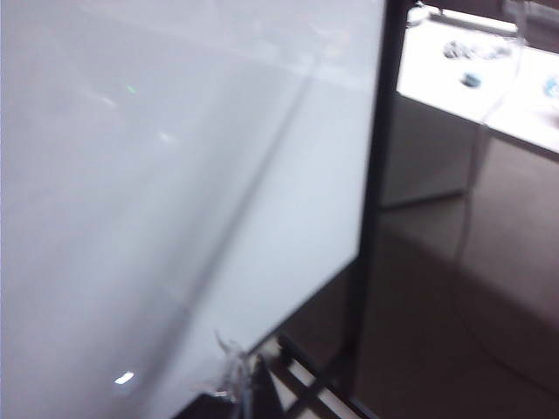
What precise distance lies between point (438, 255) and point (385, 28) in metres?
1.338

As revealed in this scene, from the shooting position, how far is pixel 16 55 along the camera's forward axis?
22.7 cm

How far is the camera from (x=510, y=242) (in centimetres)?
170.2

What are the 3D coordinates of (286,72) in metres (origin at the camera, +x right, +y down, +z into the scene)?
(0.000, -0.139, 0.400)

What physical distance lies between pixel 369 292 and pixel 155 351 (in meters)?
1.189

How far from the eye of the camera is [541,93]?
3.416ft

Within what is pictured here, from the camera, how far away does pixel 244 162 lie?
41.1 cm

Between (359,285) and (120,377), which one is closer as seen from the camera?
(120,377)

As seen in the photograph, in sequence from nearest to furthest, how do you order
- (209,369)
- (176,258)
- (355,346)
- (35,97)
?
(35,97), (176,258), (209,369), (355,346)

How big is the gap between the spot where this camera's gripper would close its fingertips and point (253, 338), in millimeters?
521

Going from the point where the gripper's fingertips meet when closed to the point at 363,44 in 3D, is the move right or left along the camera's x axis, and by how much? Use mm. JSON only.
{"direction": "right", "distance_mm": 102}

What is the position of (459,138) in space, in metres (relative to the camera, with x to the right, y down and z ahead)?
(0.747, -0.312, 1.720)

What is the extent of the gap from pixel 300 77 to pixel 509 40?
1223 millimetres

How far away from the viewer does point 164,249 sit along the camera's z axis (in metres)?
0.380

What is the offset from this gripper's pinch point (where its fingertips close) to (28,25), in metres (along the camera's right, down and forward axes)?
(-0.138, -0.143, 0.130)

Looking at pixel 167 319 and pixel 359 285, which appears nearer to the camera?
pixel 167 319

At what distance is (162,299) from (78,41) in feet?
0.835

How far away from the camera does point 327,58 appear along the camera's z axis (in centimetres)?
43.9

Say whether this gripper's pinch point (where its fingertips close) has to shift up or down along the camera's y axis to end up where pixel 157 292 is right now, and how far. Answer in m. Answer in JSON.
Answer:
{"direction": "down", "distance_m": 0.045}

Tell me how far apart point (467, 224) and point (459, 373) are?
0.742 m

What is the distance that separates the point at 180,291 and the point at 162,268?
4.5 cm

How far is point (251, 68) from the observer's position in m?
0.363

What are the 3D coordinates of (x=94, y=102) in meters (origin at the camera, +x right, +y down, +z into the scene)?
(-0.131, -0.074, 0.272)

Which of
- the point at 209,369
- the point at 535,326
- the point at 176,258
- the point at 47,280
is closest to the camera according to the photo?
the point at 47,280

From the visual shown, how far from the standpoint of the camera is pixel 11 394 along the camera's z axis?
0.326 metres

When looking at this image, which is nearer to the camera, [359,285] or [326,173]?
[326,173]

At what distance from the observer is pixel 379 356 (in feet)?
4.342
